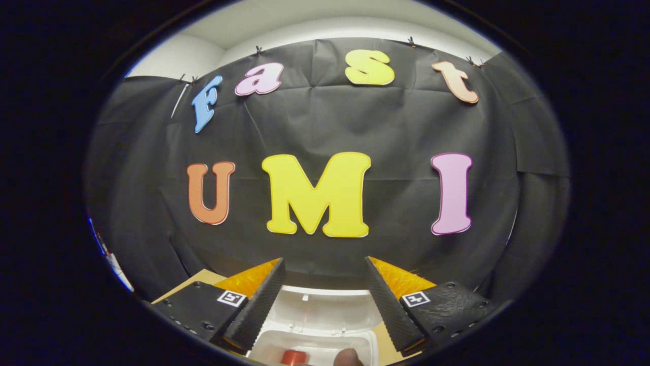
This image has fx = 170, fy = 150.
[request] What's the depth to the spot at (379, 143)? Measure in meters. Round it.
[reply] Maybe 0.46 m.
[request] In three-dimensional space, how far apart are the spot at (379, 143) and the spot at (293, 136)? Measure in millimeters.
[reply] Roughly 272 mm.
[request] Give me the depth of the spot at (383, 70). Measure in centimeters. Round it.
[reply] Around 43 cm.
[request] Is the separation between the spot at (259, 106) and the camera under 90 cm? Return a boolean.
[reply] True
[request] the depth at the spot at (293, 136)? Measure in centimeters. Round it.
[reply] About 49 cm.
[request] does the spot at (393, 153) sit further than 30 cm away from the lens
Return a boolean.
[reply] True
